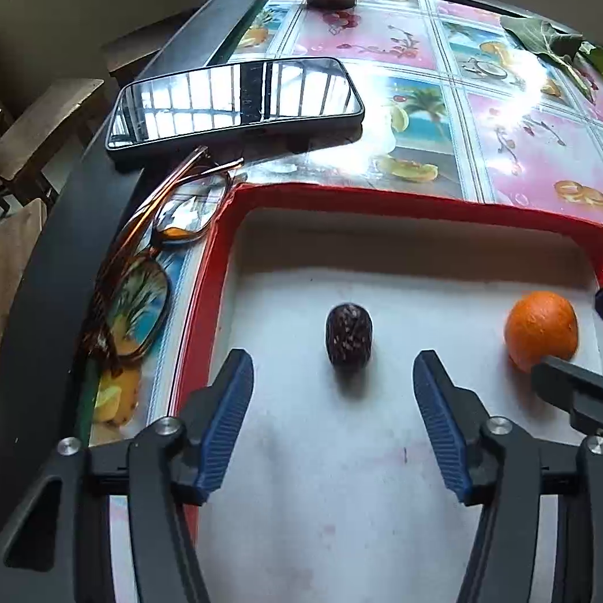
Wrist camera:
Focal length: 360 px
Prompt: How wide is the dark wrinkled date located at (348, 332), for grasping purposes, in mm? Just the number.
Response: 18

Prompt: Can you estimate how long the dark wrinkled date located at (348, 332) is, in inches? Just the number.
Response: 1.0

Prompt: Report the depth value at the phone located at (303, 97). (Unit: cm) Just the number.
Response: 20.8

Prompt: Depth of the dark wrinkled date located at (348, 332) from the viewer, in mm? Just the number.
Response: 132

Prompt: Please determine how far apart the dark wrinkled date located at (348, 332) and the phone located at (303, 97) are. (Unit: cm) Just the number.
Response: 15.4

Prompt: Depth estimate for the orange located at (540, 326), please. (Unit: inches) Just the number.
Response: 4.7

